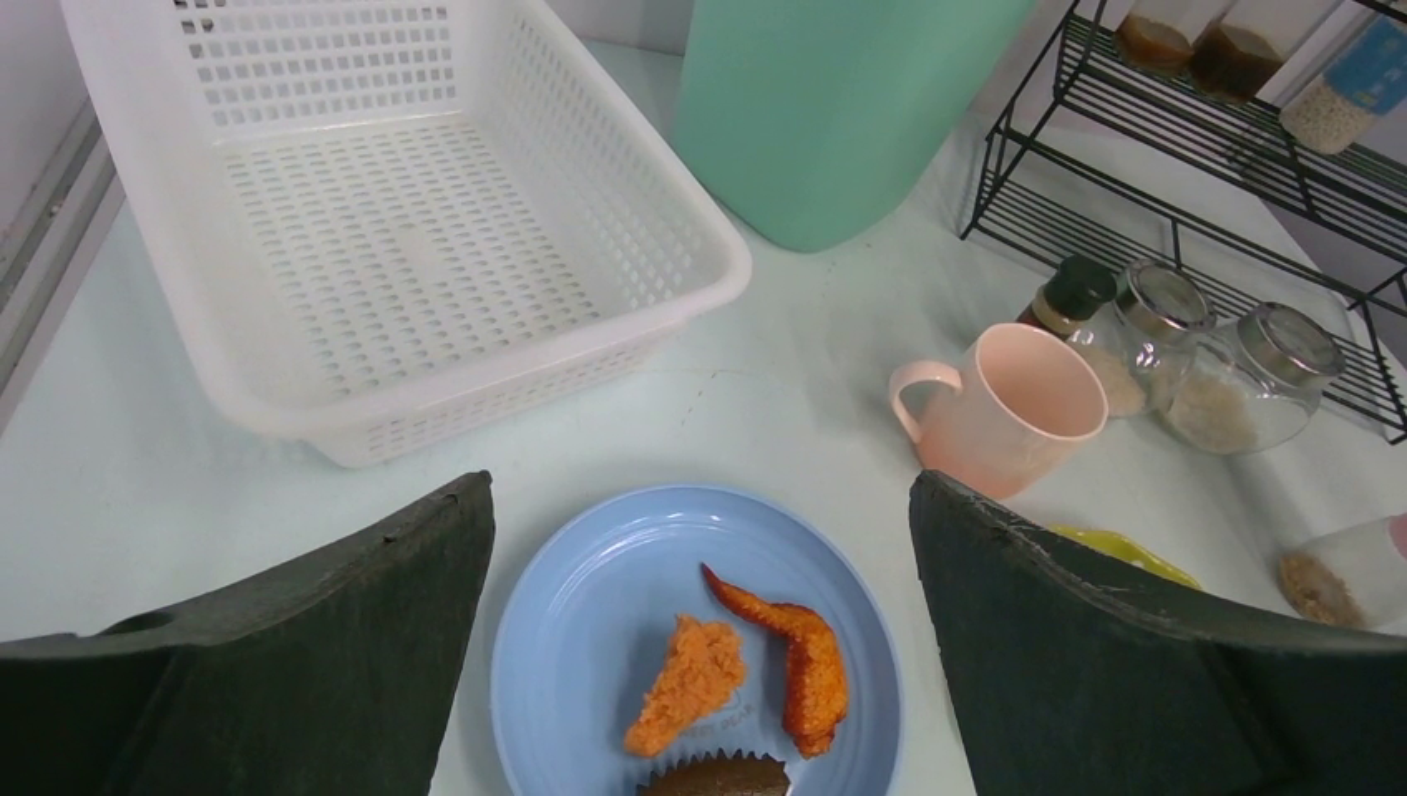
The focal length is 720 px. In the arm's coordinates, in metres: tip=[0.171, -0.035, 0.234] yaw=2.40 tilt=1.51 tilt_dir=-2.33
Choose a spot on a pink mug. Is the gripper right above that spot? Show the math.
Pink mug: pixel (1012, 423)
Spot straight below the gripper: (587, 727)
Error right in the image ~ 0.215 m
Error up in the image ~ 0.153 m
Image right, in the arm's axes = (cos(yaw), sin(yaw)) = (cos(2.40), sin(2.40)) = (-0.737, 0.675)
Image up, in the arm's axes = (-sin(yaw), cos(yaw)) = (-0.675, -0.737)
Move = error right * image right + error up * image up = 0.215 * (-0.737, 0.675) + 0.153 * (-0.675, -0.737) = (-0.262, 0.032) m
New position = tip + move = (0.171, -0.035) + (-0.262, 0.032) = (-0.091, -0.003) m
Length of the move = sqrt((-0.262)**2 + 0.032**2) = 0.264 m
Lined up (within 0.02 m)? 0.264 >= 0.02, so no
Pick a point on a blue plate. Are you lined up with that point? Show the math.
Blue plate: pixel (608, 581)
Spot straight below the gripper: (587, 727)
Error right in the image ~ 0.005 m
Error up in the image ~ 0.071 m
Image right, in the arm's axes = (cos(yaw), sin(yaw)) = (cos(2.40), sin(2.40)) = (-0.737, 0.675)
Image up, in the arm's axes = (-sin(yaw), cos(yaw)) = (-0.675, -0.737)
Move = error right * image right + error up * image up = 0.005 * (-0.737, 0.675) + 0.071 * (-0.675, -0.737) = (-0.052, -0.049) m
New position = tip + move = (0.171, -0.035) + (-0.052, -0.049) = (0.119, -0.084) m
Length of the move = sqrt((-0.052)**2 + (-0.049)**2) = 0.071 m
Lined up (within 0.02 m)? 0.071 >= 0.02, so no
